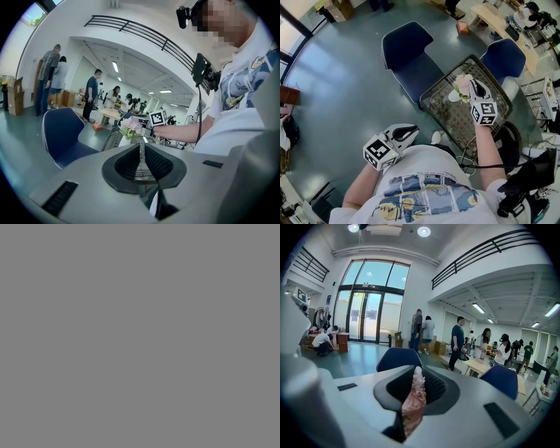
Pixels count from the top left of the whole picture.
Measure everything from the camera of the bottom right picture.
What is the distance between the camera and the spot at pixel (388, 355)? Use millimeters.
roughly 614 millimeters
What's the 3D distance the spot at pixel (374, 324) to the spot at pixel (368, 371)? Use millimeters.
roughly 2275 millimeters
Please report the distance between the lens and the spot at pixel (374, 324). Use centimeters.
roughly 274.5 centimeters
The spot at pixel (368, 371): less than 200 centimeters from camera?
yes
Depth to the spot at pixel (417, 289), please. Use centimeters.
roughly 294.9 centimeters
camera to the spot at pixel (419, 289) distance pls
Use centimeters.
roughly 298.0 centimeters
